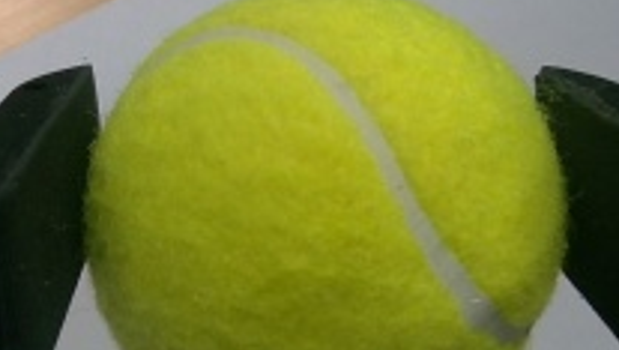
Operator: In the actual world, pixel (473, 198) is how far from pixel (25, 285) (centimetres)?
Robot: Best guess: 5.7 centimetres.
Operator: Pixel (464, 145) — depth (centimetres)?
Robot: Approximately 8.3 centimetres.
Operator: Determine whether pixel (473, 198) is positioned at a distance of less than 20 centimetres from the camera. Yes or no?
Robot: yes
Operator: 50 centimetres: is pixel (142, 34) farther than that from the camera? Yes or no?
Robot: no
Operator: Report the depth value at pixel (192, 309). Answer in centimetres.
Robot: About 8.2 centimetres from the camera.
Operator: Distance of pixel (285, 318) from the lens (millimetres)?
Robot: Somewhere near 78 millimetres.
